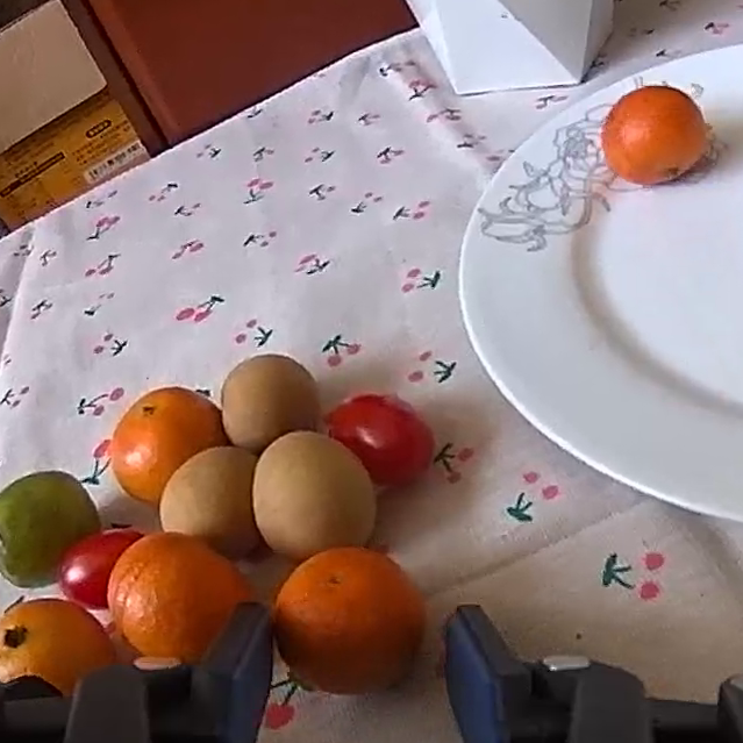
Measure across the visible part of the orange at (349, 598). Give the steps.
Physical size ≈ 2.5 cm
Endpoints: (349, 547), (349, 693)
Size in pixels = 693 - 547 = 146 px
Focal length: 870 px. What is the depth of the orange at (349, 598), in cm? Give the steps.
Distance = focal length × physical size / size in pixels = 870 × 2.5 / 146 = 14.9 cm
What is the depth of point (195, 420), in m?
0.217
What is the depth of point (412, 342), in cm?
24.0
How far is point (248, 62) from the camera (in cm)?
38.5
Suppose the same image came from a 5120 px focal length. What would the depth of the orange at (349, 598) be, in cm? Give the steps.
Distance = focal length × physical size / size in pixels = 5120 × 2.5 / 146 = 87.7 cm
